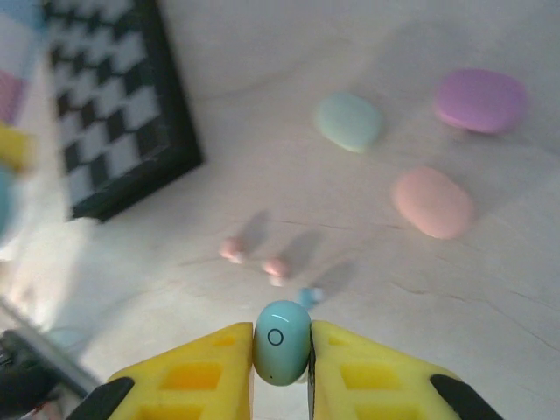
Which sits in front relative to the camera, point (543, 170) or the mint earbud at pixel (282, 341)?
the mint earbud at pixel (282, 341)
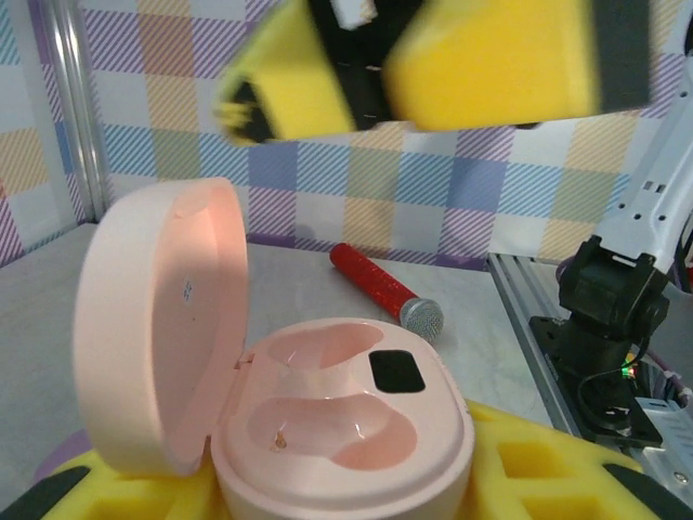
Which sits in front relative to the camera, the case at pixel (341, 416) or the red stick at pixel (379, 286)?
the case
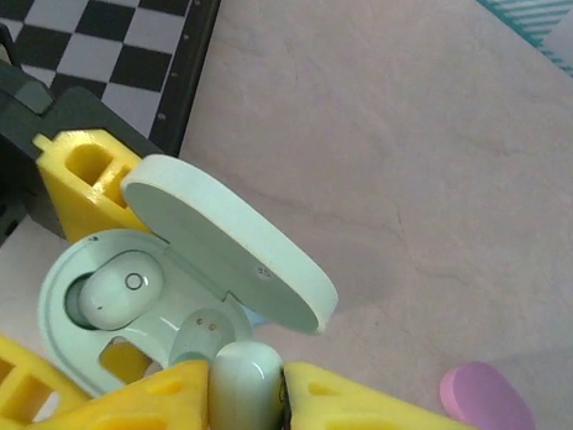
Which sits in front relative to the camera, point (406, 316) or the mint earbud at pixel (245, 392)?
the mint earbud at pixel (245, 392)
